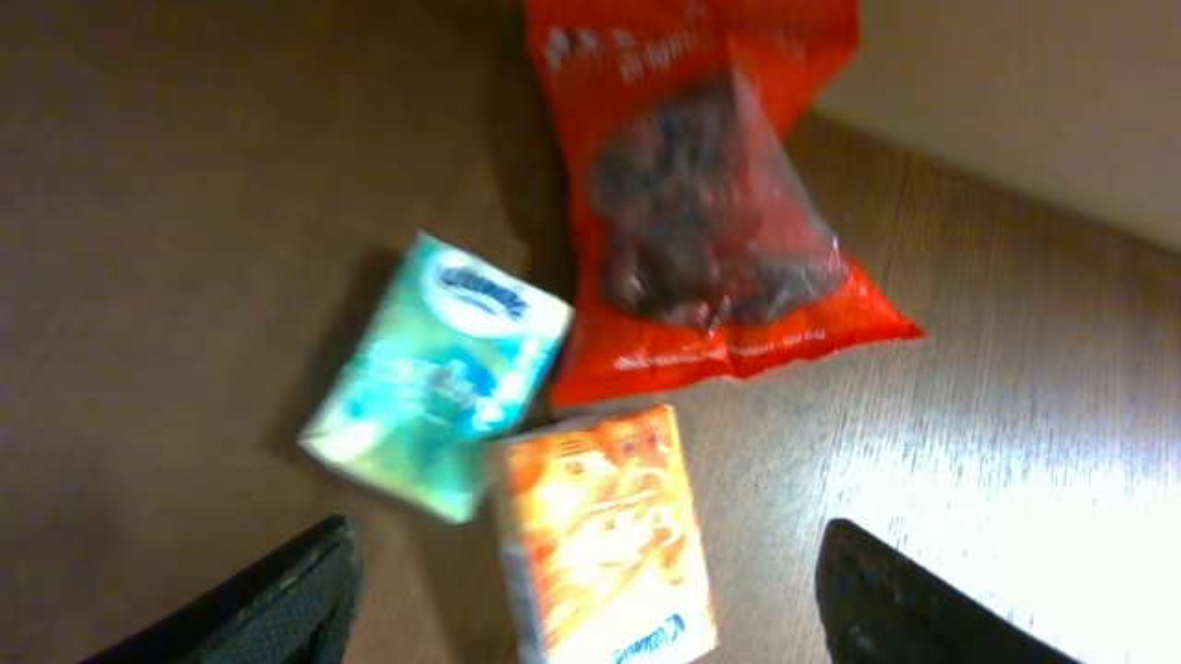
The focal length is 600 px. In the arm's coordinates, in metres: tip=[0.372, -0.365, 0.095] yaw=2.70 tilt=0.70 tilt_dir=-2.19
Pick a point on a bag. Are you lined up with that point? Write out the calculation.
Bag: at (724, 288)
Where the gripper would land if it went straight down: (544, 522)
Offset right in the image ≈ 0.050 m
Offset up in the image ≈ 0.067 m
Image right, in the arm's axes = (cos(yaw), sin(yaw)) = (cos(2.70), sin(2.70)) = (-0.904, 0.427)
Image up, in the arm's axes = (-sin(yaw), cos(yaw)) = (-0.427, -0.904)
Move = offset right · image right + offset up · image up = 0.050 · (-0.904, 0.427) + 0.067 · (-0.427, -0.904) = (-0.074, -0.039) m
Target = tip + move = (0.372, -0.365) + (-0.074, -0.039) = (0.298, -0.404) m
Distance to move = √((-0.074)² + (-0.039)²) = 0.084 m
Lined up (within 0.02 m)? 0.084 ≥ 0.02, so no
